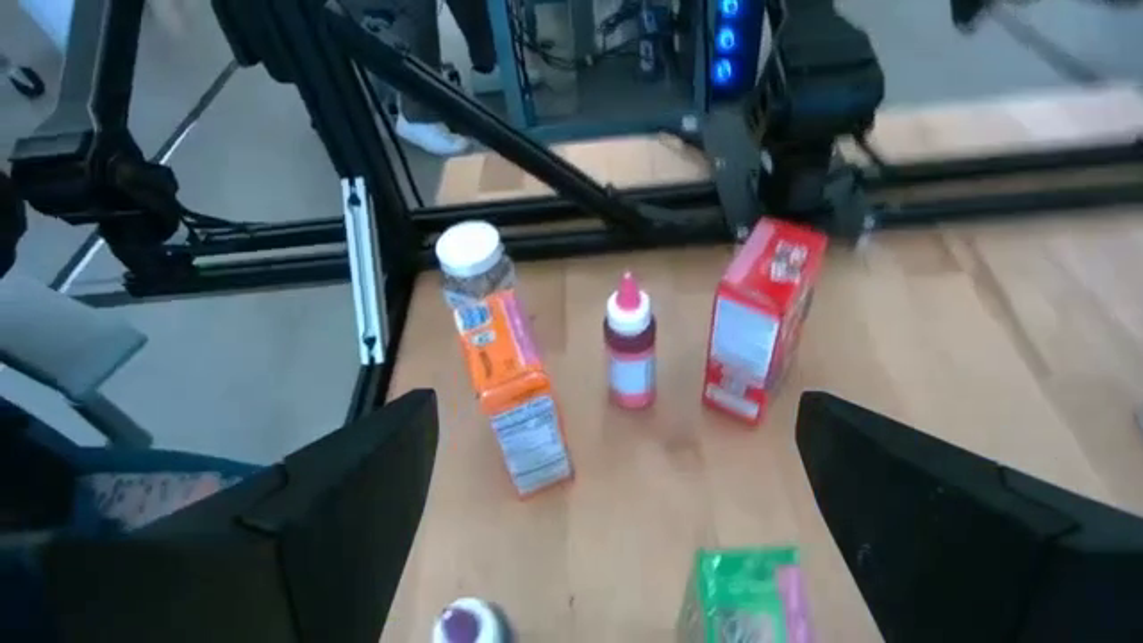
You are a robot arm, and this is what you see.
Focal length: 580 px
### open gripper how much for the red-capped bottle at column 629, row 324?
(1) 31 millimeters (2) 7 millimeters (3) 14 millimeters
1

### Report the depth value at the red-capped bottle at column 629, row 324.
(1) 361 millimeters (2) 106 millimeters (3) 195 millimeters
1

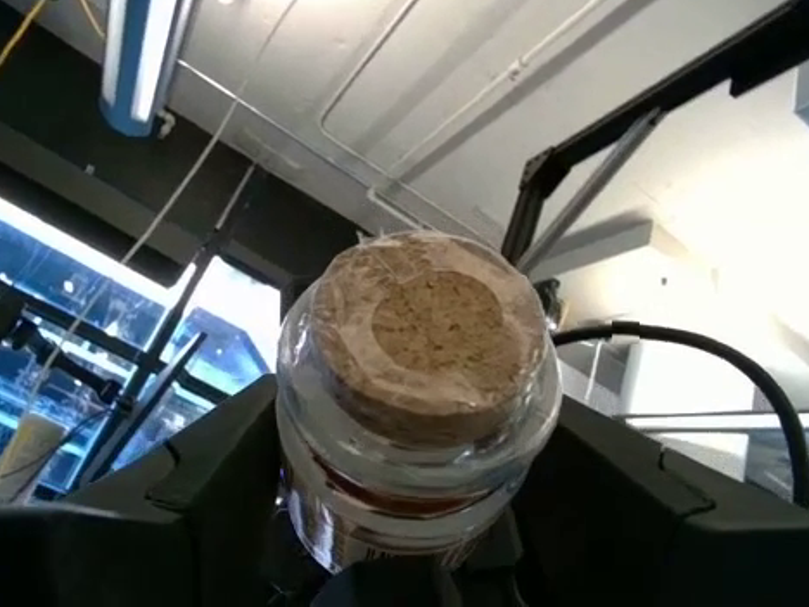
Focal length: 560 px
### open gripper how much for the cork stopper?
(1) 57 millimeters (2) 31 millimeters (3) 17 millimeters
2

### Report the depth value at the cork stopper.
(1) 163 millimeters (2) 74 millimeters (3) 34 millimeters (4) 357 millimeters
2

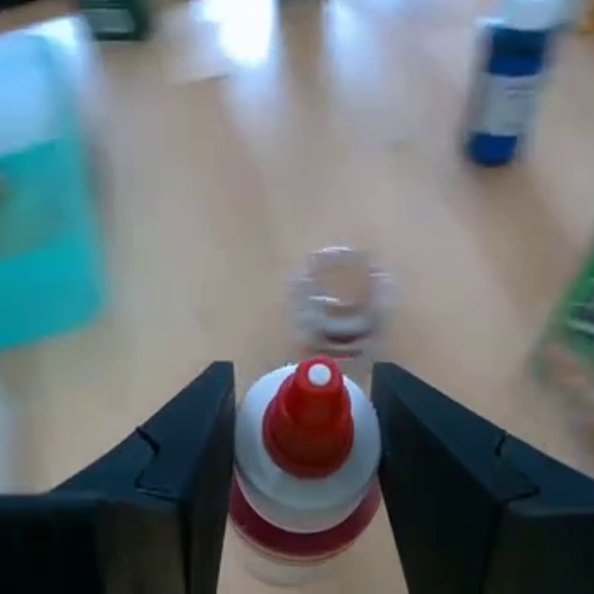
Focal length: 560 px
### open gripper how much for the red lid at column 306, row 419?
13 millimeters

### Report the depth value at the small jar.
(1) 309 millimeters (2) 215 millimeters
2

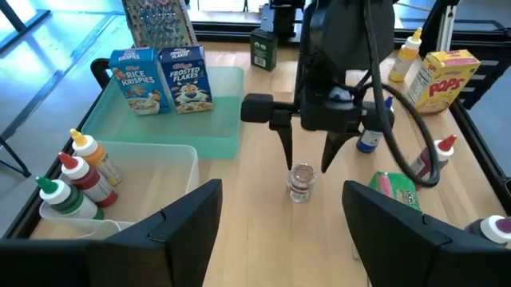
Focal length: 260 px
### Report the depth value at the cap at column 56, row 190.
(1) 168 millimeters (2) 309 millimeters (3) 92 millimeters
2

